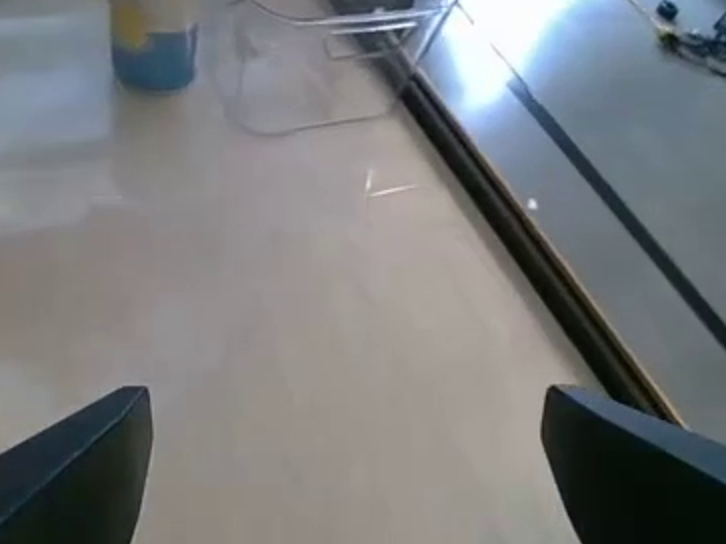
(1) Which is farther from the spot the photo was taken from, the surface at (5, 49) or the surface at (313, 479)?
Solution: The surface at (5, 49).
(2) How far from the camera would you say the surface at (397, 455) is?
Solution: 0.374 meters.
(3) I'd like the distance from the camera to the surface at (713, 485).
Solution: 0.073 meters.
